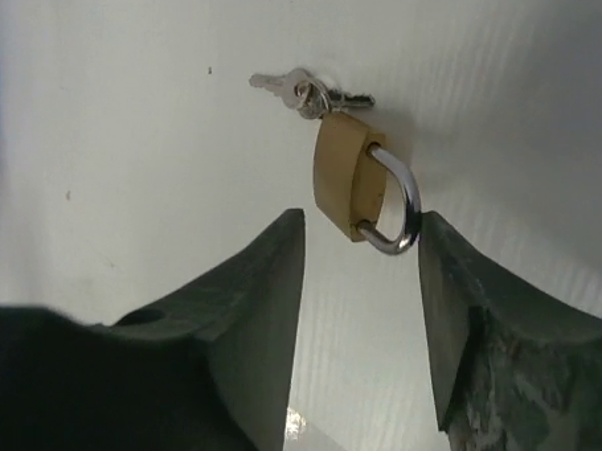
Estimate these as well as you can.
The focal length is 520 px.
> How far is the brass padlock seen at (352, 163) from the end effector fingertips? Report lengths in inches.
Right now, the brass padlock seen at (352, 163) is 0.8 inches from the gripper tips.
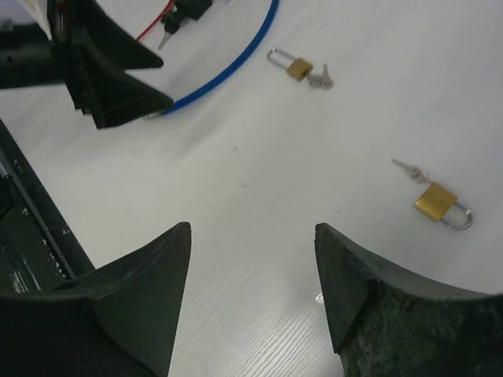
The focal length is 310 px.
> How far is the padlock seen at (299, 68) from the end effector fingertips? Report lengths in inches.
Right now, the padlock seen at (299, 68) is 14.5 inches from the gripper tips.
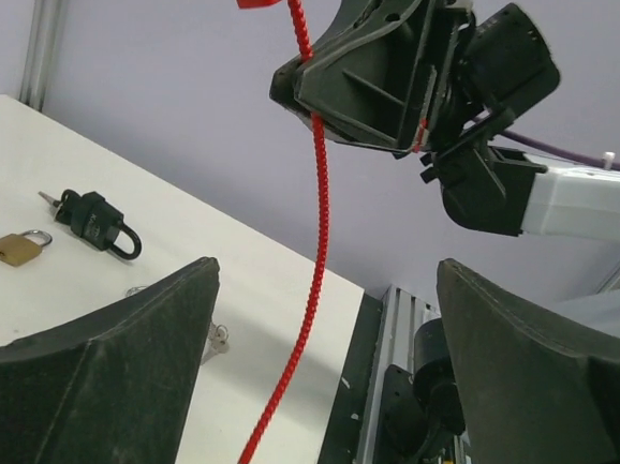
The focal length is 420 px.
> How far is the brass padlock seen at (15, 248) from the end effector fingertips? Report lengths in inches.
Right now, the brass padlock seen at (15, 248) is 16.9 inches from the gripper tips.
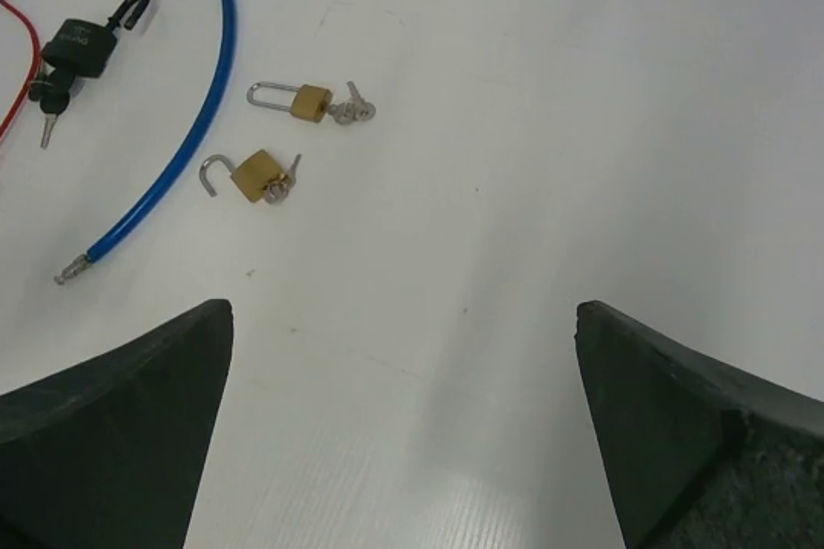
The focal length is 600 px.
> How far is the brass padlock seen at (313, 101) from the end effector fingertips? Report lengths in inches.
Right now, the brass padlock seen at (313, 101) is 15.3 inches from the gripper tips.
